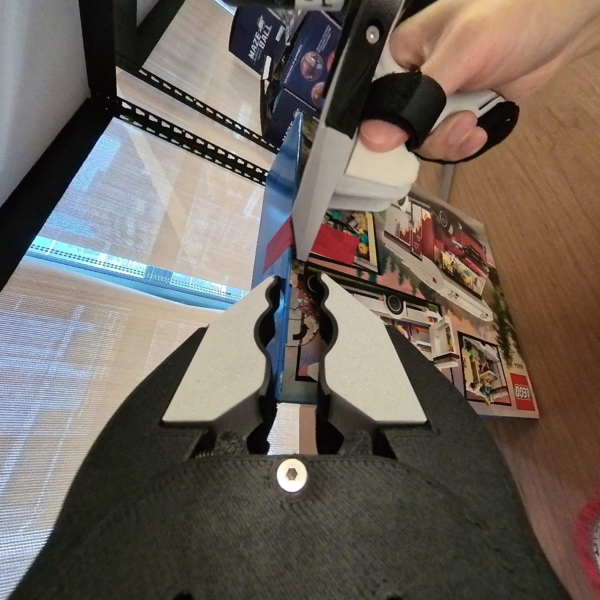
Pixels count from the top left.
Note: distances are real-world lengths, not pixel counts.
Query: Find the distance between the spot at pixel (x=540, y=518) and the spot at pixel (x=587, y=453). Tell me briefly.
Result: 0.069 meters
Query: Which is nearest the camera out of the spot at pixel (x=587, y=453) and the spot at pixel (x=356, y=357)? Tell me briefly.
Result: The spot at pixel (x=356, y=357), it seems.
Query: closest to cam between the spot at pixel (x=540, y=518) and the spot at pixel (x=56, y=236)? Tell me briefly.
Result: That would be the spot at pixel (x=540, y=518).
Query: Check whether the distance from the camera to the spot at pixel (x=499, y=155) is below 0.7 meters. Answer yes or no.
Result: Yes
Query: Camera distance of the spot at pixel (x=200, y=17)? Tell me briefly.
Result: I'd estimate 1.028 meters.
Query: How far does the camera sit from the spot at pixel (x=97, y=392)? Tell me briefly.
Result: The camera is 0.412 meters from the spot at pixel (x=97, y=392).
